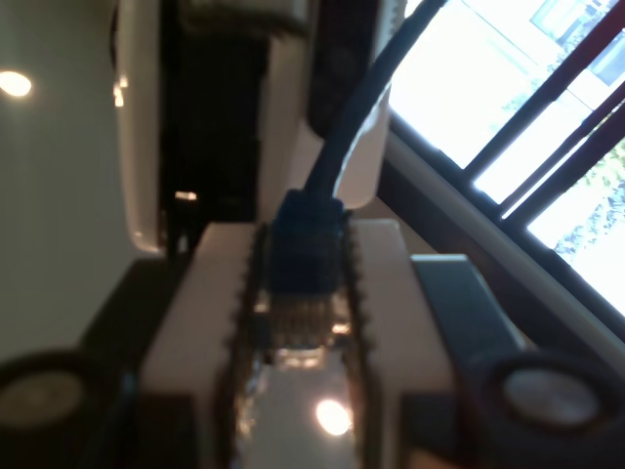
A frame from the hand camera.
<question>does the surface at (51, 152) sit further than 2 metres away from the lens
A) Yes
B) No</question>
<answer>A</answer>
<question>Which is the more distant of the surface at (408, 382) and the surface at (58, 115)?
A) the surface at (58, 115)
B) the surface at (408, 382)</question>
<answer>A</answer>
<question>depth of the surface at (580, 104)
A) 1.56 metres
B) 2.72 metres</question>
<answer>B</answer>
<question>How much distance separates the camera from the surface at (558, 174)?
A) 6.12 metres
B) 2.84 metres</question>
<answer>B</answer>
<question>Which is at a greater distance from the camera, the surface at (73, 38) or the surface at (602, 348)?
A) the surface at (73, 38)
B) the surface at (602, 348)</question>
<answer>B</answer>
